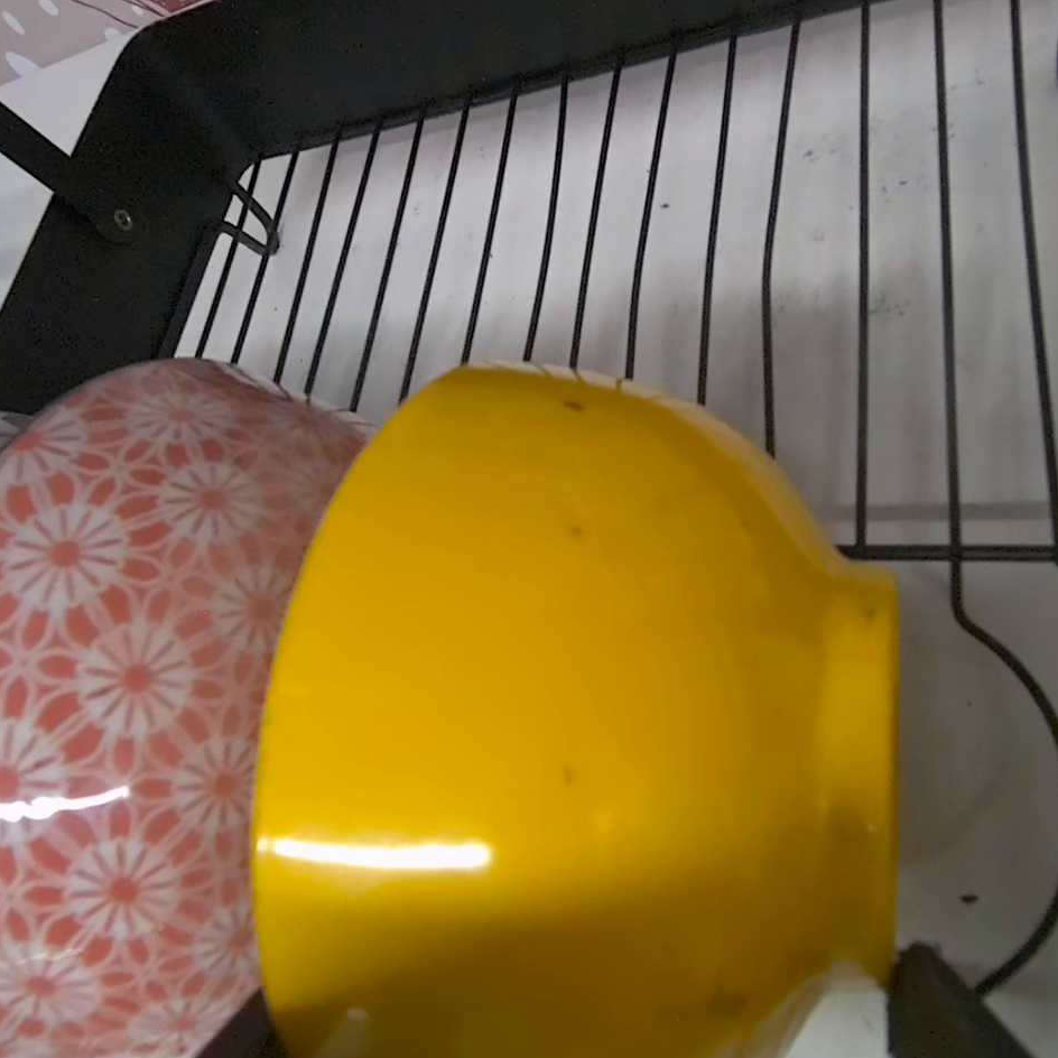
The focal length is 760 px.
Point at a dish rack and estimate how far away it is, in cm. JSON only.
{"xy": [388, 192], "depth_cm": 27.4}
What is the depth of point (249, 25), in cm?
23.5
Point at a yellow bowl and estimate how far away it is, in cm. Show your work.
Position in the image: (575, 869)
Edges: (259, 766), (893, 774)
Size in pixels = √((893 - 259)² + (774 - 766)²) = 634 px
Real size ≈ 6.7 cm
Distance from the camera = focal length × real size / size in pixels = 760 × 6.7 / 634 = 8.0 cm
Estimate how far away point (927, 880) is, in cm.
15.1
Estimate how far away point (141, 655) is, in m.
0.093
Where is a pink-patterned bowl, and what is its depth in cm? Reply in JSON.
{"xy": [52, 813], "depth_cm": 9.0}
